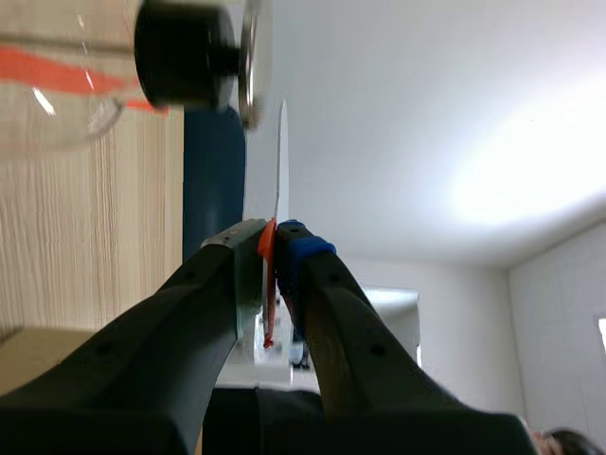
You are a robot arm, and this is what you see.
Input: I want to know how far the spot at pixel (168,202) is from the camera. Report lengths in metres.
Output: 0.48
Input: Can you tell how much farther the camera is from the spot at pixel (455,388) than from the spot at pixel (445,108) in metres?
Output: 1.19
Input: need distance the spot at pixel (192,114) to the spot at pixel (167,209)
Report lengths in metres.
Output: 0.15
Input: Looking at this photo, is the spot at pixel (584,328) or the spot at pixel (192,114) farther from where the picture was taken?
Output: spot at pixel (584,328)
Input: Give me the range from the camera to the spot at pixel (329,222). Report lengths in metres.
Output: 2.29
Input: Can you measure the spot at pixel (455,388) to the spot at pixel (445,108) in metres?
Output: 1.99
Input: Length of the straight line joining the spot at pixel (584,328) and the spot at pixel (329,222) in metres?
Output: 1.54
